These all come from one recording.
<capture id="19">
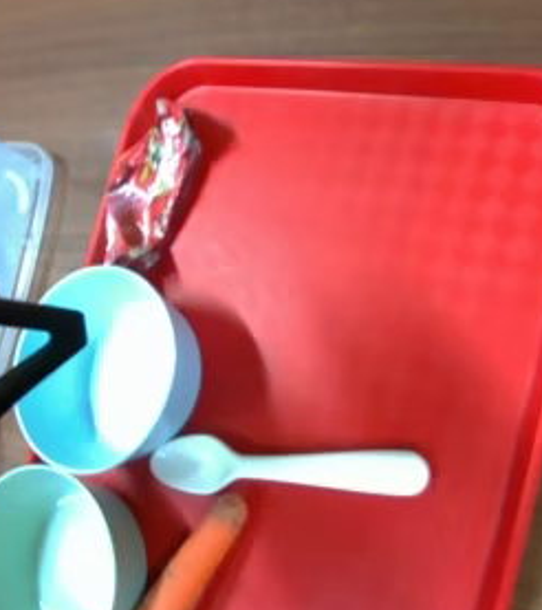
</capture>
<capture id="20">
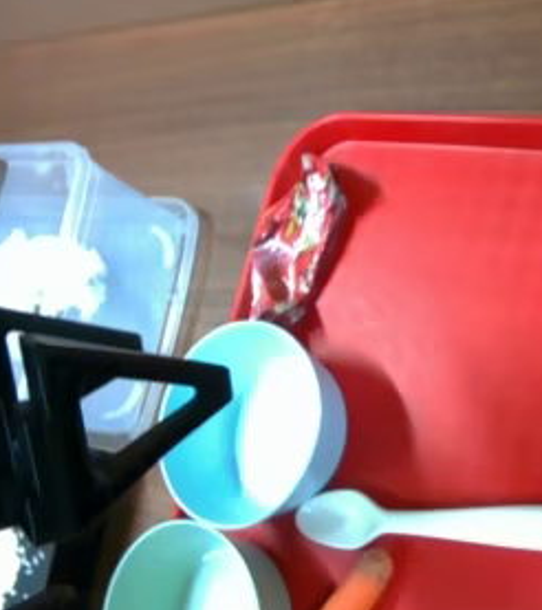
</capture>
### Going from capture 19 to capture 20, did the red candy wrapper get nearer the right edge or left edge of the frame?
right edge

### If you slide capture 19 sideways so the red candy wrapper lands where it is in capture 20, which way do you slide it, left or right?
right

